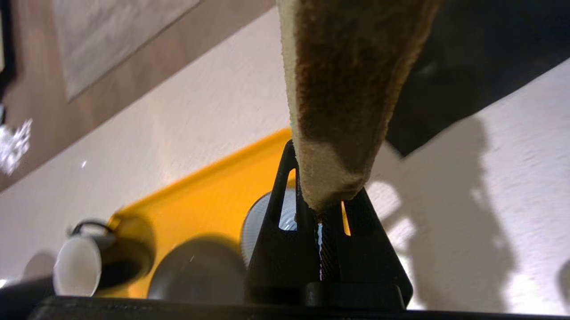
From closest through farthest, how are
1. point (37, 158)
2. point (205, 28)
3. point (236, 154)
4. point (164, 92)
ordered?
point (236, 154) → point (164, 92) → point (205, 28) → point (37, 158)

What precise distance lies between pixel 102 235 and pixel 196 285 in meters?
0.153

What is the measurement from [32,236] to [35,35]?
2.363 meters

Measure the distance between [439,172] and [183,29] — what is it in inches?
64.68

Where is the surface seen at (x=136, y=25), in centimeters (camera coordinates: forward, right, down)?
(172.7, -90.6, -81.9)

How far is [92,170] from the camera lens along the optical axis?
523 mm

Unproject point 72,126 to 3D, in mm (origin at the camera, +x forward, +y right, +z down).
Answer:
(1832, -1377, -222)

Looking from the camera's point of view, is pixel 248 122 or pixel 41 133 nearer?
pixel 248 122

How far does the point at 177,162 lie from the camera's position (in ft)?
1.474

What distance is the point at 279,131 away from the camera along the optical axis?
14.80 inches

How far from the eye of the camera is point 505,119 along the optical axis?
0.974ft

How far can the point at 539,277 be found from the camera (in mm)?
269

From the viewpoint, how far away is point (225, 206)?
1.328 ft

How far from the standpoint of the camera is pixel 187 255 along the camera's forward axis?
1.321ft

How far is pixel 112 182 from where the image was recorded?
19.64 inches

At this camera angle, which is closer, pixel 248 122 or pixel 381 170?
pixel 381 170

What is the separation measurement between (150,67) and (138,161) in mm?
1378
